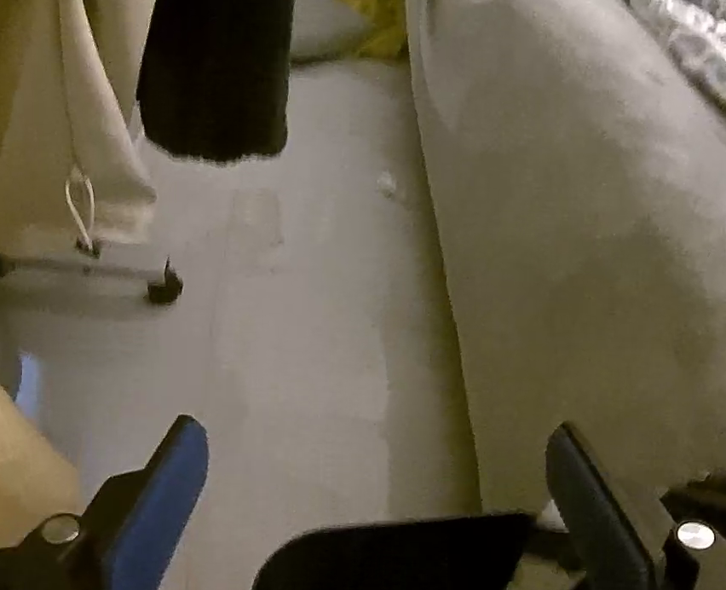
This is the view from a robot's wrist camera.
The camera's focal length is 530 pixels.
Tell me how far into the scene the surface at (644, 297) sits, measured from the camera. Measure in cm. 35.2
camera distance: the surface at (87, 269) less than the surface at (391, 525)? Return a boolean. false
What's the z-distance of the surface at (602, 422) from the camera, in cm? 36.0
